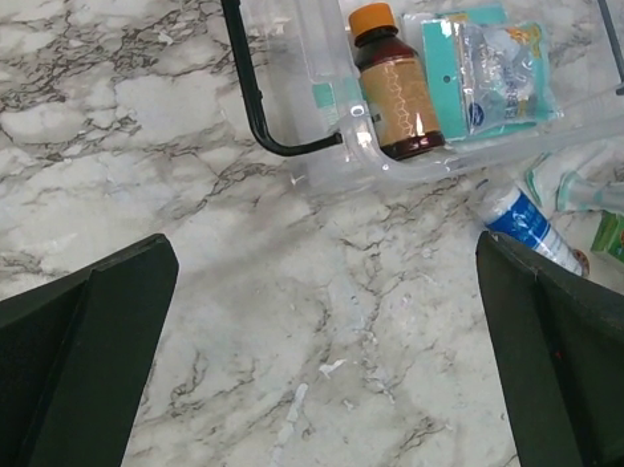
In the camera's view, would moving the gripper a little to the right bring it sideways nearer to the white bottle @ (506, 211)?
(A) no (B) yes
(B) yes
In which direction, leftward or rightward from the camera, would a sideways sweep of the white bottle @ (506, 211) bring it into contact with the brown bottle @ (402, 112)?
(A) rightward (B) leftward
(B) leftward
